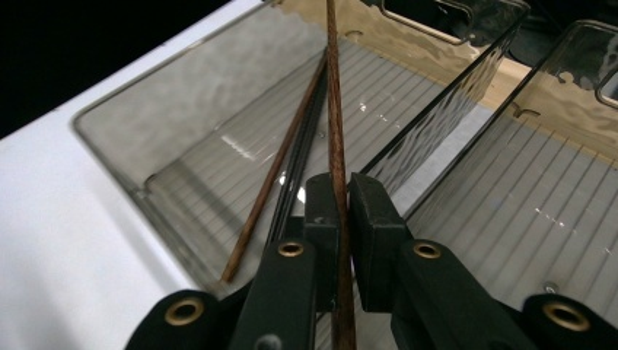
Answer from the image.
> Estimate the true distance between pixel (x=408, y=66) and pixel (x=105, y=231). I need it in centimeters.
Approximately 28.7 centimeters.
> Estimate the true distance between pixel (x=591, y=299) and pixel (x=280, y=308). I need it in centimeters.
Approximately 21.1 centimeters.
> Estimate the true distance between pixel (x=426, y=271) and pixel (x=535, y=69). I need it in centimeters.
Approximately 17.3 centimeters.
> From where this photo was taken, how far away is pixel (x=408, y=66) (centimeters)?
Approximately 29.2 centimeters.
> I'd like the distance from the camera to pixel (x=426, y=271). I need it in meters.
Approximately 0.061 meters.
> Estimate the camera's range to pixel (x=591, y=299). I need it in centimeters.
Approximately 17.7 centimeters.
